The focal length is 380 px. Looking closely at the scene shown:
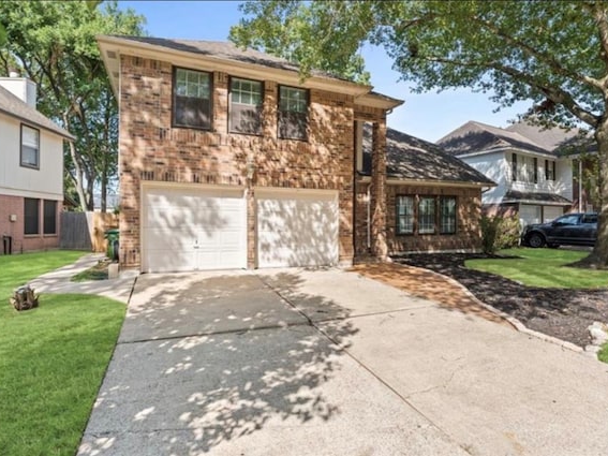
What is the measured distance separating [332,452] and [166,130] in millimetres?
8345

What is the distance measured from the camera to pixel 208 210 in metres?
9.77

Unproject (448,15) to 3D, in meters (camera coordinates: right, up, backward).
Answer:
(3.71, 5.43, -9.54)

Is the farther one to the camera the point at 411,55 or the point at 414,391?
the point at 411,55

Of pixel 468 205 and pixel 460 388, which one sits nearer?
pixel 460 388

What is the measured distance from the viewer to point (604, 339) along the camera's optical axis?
4.85 m

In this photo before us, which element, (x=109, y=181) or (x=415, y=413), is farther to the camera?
(x=109, y=181)

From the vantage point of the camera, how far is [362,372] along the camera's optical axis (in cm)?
400

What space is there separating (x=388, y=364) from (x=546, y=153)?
936 inches

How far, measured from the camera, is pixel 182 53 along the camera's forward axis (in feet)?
29.3

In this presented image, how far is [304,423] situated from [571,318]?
191 inches

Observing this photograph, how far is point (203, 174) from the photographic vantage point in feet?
31.3

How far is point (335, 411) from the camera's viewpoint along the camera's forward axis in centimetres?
324

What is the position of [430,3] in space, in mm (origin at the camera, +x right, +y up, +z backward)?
(3121, 5522, -9200)

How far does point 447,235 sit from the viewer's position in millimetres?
15219

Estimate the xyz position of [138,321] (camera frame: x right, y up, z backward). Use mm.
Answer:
(-2468, -1397, -5707)

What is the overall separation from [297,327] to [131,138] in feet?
20.6

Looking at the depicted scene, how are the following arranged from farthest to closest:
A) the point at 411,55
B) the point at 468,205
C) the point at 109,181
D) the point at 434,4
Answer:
1. the point at 109,181
2. the point at 468,205
3. the point at 411,55
4. the point at 434,4

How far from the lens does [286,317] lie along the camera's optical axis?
5935 millimetres

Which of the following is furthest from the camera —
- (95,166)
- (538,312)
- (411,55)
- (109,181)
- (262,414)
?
(109,181)

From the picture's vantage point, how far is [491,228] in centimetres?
1410

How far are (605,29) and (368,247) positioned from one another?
29.5 ft

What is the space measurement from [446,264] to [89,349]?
983cm
